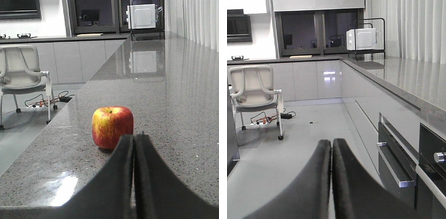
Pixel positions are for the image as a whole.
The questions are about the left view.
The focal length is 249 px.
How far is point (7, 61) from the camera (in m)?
2.553
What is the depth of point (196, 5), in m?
2.033
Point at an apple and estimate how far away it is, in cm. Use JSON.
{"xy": [113, 126], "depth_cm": 39.3}
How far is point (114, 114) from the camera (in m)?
0.399
